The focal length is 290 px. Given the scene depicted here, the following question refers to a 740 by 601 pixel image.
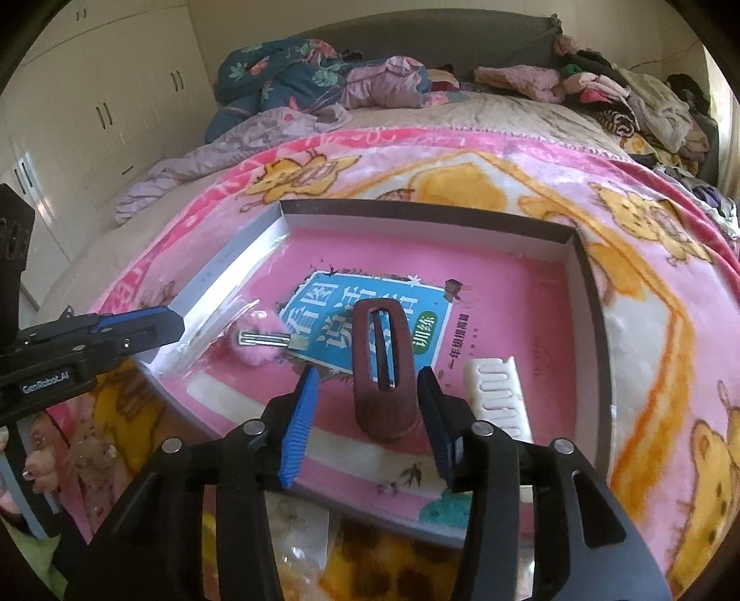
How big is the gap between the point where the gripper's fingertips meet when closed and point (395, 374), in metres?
0.020

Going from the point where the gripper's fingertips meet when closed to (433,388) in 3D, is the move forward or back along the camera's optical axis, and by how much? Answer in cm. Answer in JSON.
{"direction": "back", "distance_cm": 2.8}

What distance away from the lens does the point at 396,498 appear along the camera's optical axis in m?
0.118

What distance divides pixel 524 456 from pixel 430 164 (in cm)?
40.9

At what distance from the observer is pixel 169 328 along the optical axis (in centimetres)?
13.3

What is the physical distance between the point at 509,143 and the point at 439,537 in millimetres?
593

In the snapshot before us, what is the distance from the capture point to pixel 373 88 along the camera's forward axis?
36.12 inches

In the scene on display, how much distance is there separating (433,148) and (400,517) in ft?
1.680

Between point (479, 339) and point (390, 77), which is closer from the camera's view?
point (479, 339)

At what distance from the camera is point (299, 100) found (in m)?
0.916

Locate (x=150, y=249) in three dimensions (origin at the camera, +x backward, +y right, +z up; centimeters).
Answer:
(-38.1, -37.8, 9.4)

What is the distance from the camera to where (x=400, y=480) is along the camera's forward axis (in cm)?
12.4

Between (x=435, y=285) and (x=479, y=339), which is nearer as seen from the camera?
(x=479, y=339)

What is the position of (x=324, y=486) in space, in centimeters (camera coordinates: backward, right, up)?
(-12.7, -2.3, -9.7)

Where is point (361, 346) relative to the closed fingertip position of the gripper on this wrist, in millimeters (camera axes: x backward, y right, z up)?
(-29, -4, 13)

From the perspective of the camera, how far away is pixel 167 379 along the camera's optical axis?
0.186m

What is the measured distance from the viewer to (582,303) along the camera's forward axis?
0.158 meters

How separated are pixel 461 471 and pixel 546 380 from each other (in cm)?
11.6

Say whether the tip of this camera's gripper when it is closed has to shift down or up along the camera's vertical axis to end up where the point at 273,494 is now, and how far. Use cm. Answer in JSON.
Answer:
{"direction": "down", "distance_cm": 6.1}

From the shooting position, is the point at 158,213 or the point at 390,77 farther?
the point at 390,77

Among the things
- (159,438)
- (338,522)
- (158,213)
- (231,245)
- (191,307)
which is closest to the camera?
(338,522)

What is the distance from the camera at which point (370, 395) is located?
0.137 metres

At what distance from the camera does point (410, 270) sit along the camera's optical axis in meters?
0.231

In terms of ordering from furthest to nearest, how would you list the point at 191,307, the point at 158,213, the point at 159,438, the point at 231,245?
the point at 158,213 → the point at 231,245 → the point at 191,307 → the point at 159,438

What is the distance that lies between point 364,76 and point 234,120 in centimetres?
58.1

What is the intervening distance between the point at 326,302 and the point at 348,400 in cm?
8.4

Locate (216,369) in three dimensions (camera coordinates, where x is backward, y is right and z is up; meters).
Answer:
(-0.193, -0.116, -0.051)
